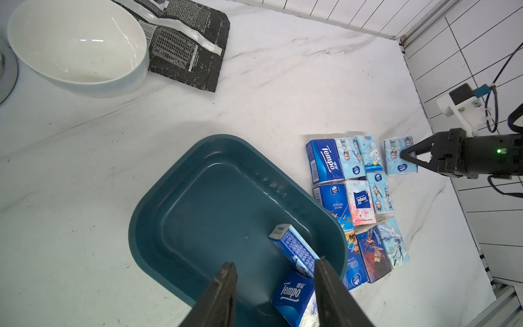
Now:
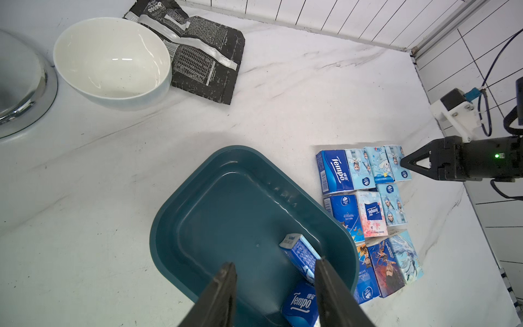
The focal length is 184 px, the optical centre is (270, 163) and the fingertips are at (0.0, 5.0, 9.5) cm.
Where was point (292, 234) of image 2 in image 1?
[281, 225]
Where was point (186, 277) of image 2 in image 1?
[171, 272]
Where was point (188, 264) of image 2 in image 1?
[173, 259]
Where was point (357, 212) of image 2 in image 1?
[346, 201]
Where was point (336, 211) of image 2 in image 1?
[325, 200]
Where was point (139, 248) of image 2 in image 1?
[120, 244]
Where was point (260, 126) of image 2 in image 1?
[248, 115]
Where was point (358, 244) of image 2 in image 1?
[347, 232]
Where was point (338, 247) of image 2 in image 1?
[328, 236]
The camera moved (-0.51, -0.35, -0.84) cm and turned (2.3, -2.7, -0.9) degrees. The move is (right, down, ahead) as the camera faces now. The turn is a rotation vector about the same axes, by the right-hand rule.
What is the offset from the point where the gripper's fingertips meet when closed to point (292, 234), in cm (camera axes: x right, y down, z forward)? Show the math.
Same point in image 1: (281, 225)
Lens distortion: small
Without the rotation = (281, 225) rotated by (-2.3, 2.7, 0.9) degrees = (289, 234)
Shift in x = 289 − 292 = -3 px, too small to triangulate
Depth by eye ≈ 27.1 cm
Right of the camera ≈ 3.2 cm
Down from the camera ≈ 9.8 cm
Offset = (right, down, depth) − fingertips = (3.2, 9.8, 27.1) − (0.0, 5.0, 9.5) = (3.2, 4.8, 17.6) cm
If I closed now, would that point be between the fingertips? no
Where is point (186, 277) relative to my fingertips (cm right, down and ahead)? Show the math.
Same point in image 1: (171, 272)
Lens distortion: small
Without the rotation = (171, 272) rotated by (-2.3, 2.7, 0.9) degrees = (178, 278)
Shift in x = 178 − 186 = -8 px, too small to triangulate
Depth by eye ≈ 19.8 cm
Right of the camera ≈ -9.1 cm
Down from the camera ≈ 11.5 cm
Offset = (right, down, depth) − fingertips = (-9.1, 11.5, 19.8) − (0.0, 5.0, 9.5) = (-9.1, 6.5, 10.3) cm
If I closed now, would that point be between the fingertips? no
